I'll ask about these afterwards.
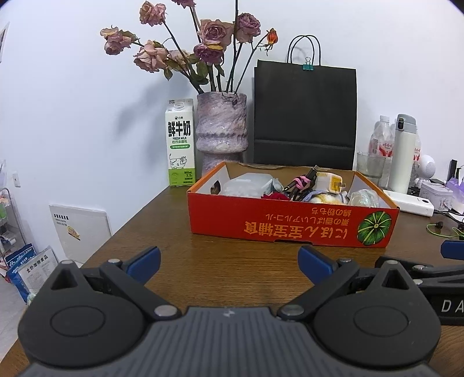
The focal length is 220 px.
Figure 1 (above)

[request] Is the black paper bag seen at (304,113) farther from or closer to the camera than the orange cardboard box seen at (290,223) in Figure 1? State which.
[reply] Farther
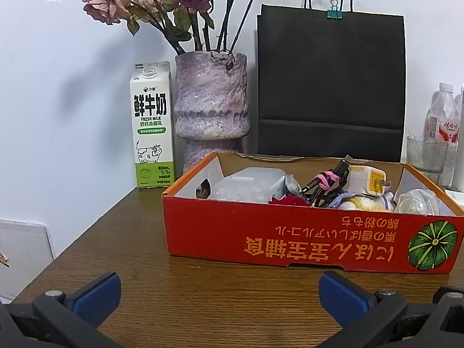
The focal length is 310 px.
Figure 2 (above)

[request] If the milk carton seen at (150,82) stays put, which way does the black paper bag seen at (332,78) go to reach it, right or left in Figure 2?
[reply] Left
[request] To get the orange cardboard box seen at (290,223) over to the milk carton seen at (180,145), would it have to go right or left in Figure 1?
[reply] Left
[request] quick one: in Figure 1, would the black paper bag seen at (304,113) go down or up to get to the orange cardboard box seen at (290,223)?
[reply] Down
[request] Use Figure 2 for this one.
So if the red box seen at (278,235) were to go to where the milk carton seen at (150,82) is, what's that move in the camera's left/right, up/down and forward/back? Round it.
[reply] Left 0.18 metres, up 0.24 metres and forward 0.22 metres
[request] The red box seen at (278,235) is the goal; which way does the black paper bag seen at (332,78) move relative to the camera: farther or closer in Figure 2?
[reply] Closer
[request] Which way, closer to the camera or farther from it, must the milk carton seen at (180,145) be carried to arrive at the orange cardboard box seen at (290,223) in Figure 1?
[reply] Closer
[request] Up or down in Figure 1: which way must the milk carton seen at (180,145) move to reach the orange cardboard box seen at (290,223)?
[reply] Down
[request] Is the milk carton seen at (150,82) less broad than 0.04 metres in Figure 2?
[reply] No
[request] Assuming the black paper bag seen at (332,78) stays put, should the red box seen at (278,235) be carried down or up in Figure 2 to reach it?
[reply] Up
